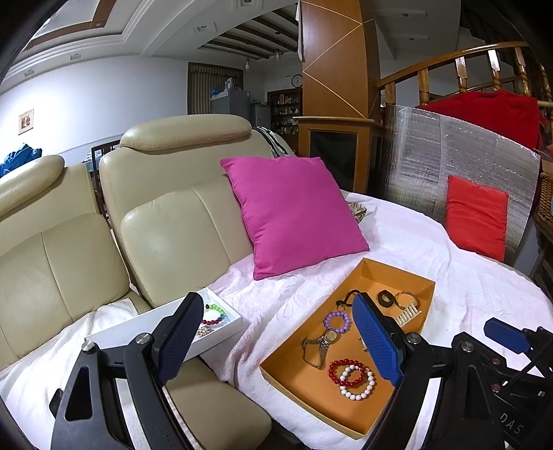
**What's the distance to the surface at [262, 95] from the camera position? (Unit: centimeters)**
480.2 cm.

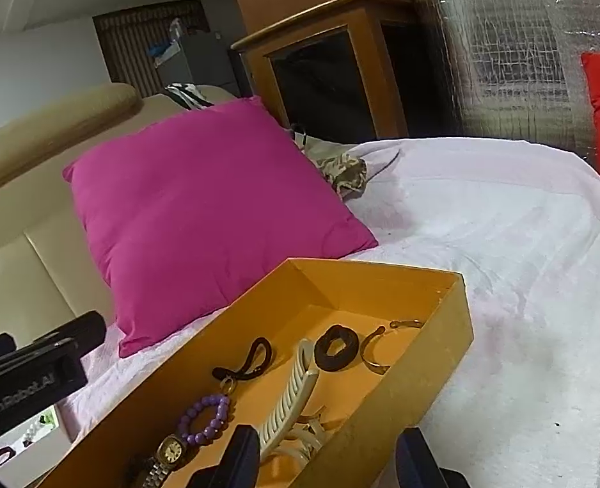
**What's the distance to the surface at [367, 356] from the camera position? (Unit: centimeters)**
30.7 cm.

